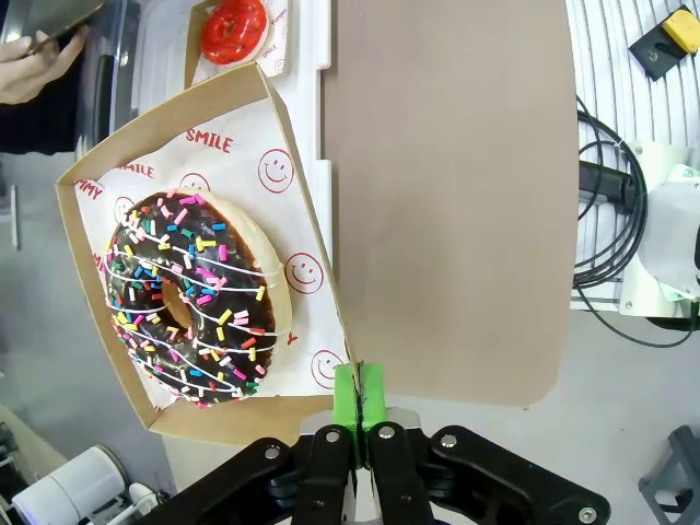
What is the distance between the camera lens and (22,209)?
2.183 metres

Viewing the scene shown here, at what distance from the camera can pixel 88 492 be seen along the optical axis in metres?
1.935

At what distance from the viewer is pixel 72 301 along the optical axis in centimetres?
205.0

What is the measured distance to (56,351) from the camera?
2259mm

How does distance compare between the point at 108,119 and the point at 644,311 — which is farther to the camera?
the point at 644,311

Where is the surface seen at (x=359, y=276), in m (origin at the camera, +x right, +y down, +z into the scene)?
(0.010, 0.009, 0.429)

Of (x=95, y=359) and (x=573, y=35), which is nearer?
(x=573, y=35)

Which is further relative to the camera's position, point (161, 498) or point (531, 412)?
point (161, 498)

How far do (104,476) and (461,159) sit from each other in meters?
2.944

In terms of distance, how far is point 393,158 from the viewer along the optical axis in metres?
0.395

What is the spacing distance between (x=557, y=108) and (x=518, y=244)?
144 millimetres

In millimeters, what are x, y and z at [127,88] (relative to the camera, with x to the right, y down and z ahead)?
(-317, -257, 461)

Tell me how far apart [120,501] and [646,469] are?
129.02 inches

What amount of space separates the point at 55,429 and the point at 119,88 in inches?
137.94

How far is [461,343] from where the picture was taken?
405 millimetres

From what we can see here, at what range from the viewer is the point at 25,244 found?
7.278ft

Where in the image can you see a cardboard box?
(251, 417)

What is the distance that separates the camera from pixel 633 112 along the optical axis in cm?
41.5

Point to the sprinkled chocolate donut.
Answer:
[219, 273]
